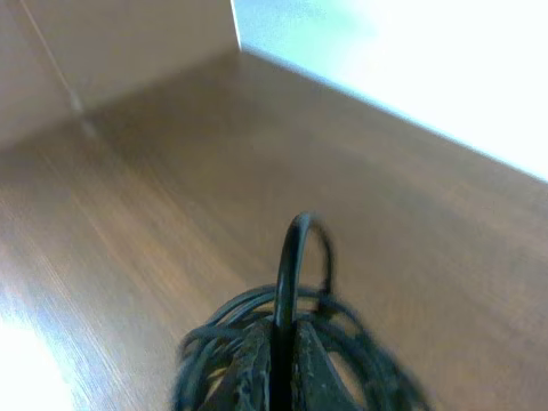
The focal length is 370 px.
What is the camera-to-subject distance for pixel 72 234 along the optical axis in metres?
0.537

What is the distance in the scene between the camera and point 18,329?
0.439 m

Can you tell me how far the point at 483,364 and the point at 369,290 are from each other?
133 millimetres

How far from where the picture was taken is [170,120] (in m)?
0.727

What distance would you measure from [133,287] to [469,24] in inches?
22.27

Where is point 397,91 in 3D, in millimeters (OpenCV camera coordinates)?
(219, -200, 645)

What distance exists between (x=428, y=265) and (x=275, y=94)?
0.477 meters

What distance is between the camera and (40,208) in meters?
0.583

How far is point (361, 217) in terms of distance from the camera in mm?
508

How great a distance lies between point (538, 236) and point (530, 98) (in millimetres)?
188

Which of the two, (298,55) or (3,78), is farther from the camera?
(298,55)

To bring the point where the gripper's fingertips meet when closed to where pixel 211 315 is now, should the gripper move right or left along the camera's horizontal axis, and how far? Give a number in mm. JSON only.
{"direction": "left", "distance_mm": 74}

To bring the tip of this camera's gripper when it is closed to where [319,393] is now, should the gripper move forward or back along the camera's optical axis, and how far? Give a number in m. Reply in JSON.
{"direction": "back", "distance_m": 0.035}

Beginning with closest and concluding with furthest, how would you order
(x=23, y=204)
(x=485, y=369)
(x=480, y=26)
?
(x=485, y=369)
(x=480, y=26)
(x=23, y=204)

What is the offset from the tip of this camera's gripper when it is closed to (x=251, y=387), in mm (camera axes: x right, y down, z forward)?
(-7, -4, -33)

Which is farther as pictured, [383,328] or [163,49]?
[163,49]

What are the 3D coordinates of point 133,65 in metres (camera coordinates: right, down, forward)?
(-0.298, -0.297, 0.792)

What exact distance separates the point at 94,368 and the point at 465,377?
0.379 m

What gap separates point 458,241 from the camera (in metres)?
0.464

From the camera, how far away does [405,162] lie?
578 millimetres

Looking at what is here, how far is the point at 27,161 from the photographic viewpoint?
67.3 centimetres

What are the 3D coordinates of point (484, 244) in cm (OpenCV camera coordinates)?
(26.6, 5.0, 45.6)

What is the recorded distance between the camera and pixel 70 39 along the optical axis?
692 mm

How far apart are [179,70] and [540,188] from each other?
2.491 feet

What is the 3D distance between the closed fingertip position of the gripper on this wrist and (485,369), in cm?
35.4

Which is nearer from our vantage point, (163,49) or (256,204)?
(256,204)

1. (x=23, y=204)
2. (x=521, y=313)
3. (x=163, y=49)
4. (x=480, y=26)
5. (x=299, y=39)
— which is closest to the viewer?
(x=521, y=313)
